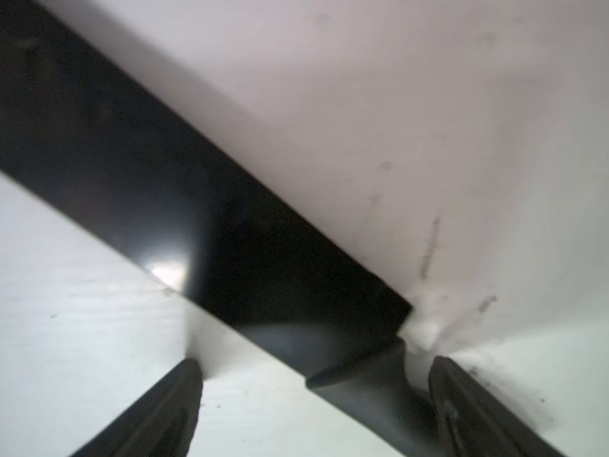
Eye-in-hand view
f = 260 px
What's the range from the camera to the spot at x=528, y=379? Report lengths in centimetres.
10.2 centimetres
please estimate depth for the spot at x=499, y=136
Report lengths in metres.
0.063 metres
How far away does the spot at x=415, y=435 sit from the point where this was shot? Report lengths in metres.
0.099 metres
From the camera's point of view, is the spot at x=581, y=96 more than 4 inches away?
No
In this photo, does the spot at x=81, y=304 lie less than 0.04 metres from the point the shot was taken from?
No
